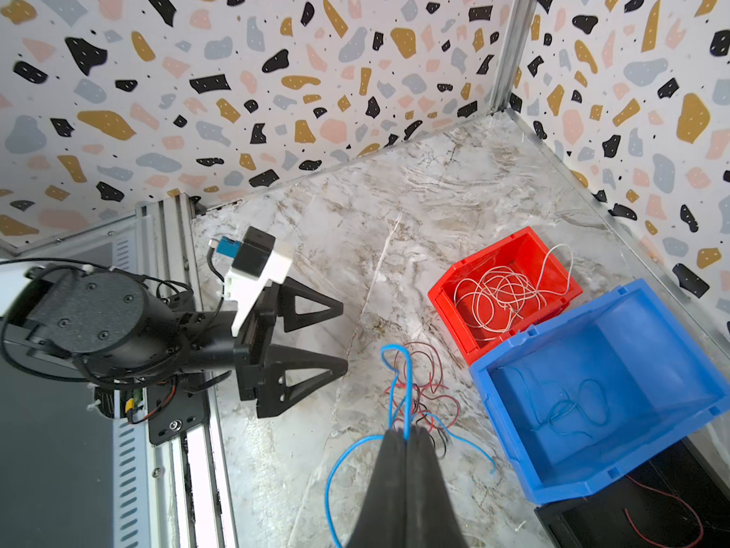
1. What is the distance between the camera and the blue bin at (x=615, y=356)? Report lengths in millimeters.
466 millimeters
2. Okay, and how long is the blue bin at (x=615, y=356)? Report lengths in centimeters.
25.0 centimeters
